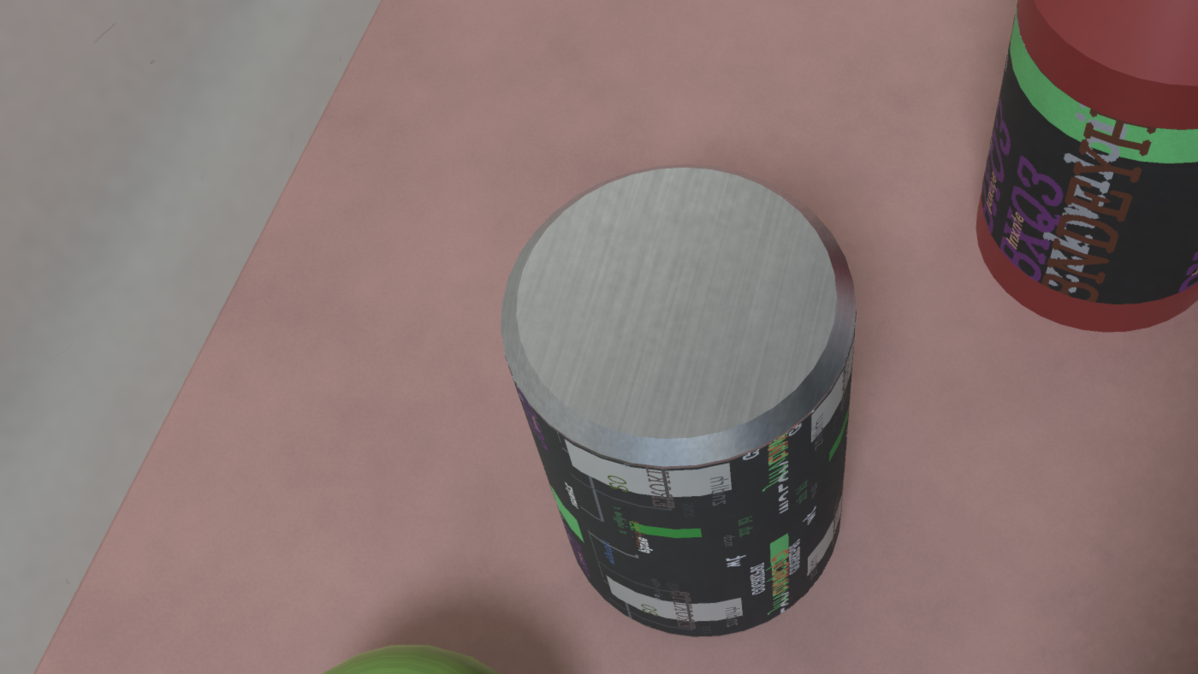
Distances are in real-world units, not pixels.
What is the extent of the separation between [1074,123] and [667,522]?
13.8cm

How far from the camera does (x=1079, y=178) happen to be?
1.136 ft

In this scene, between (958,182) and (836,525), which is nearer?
(836,525)

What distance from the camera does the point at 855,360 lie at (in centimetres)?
40.1

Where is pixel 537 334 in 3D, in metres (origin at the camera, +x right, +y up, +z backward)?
(-0.013, 0.000, -0.288)

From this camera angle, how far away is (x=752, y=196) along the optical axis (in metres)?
0.300

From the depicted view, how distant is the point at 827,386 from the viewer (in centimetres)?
27.8

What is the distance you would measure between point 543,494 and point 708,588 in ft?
0.246

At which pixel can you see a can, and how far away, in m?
(688, 391), 0.277 m

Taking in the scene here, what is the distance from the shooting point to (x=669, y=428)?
27.4cm

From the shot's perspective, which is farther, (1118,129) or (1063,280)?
(1063,280)

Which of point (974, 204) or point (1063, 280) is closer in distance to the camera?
point (1063, 280)

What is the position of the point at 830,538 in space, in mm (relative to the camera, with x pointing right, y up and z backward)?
(58, -51, -354)

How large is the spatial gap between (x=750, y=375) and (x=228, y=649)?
0.181 meters

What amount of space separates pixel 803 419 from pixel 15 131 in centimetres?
25.6

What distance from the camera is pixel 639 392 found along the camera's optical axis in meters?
0.278

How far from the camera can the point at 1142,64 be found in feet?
1.012

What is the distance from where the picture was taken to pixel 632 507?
11.62 inches
